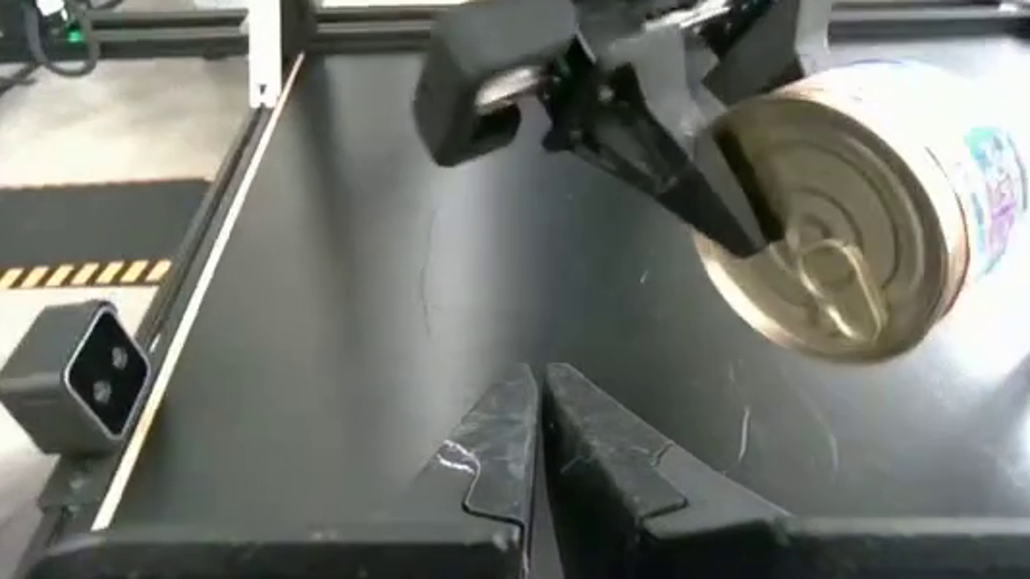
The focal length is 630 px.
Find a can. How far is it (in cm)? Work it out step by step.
Pixel: (880, 155)
Edges: (753, 98), (955, 300)
Apparent span = √((955 - 753)² + (300 - 98)²) = 286 px
True span ≈ 7.4 cm
Depth = focal length × true span / apparent span = 630 × 7.4 / 286 = 16.3 cm
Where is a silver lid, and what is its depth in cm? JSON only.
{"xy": [849, 286], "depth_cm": 17.7}
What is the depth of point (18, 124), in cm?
206.6
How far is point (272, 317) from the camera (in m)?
0.33
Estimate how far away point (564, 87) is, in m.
0.19
